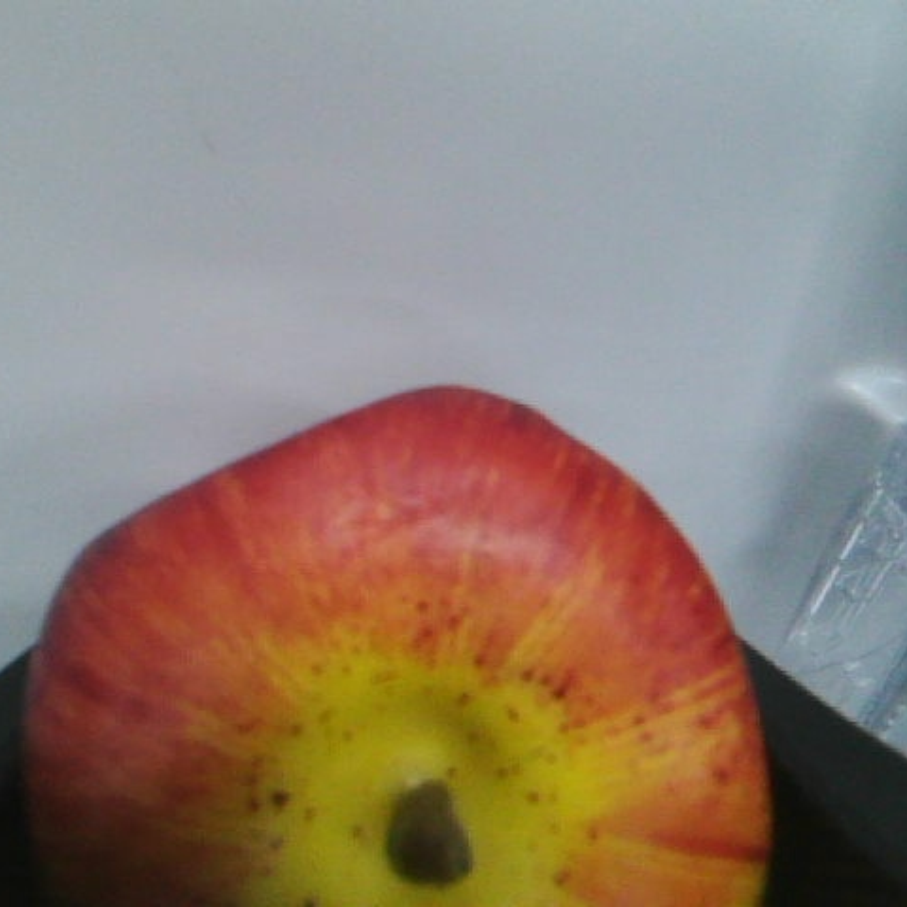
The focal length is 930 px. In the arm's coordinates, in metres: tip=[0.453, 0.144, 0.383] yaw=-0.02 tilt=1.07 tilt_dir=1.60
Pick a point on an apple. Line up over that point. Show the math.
Apple: at (403, 662)
Where the gripper would land: (406, 659)
Gap right in the image ≈ 0.002 m
Gap up in the image ≈ -0.020 m
Image right, in the arm's axes = (cos(yaw), sin(yaw)) = (cos(-0.02), sin(-0.02)) = (1.000, -0.020)
Image up, in the arm's axes = (-sin(yaw), cos(yaw)) = (0.020, 1.000)
Move = gap right × image right + gap up × image up = 0.002 × (1.000, -0.020) + (-0.020) × (0.020, 1.000) = (0.002, -0.020) m
Goal = tip + move = (0.453, 0.144) + (0.002, -0.020) = (0.455, 0.124) m
Length of the move = √(0.002² + (-0.020)²) = 0.02010 m
Lined up to begin with (within 0.02 m)? 0.02010 ≥ 0.02, so no
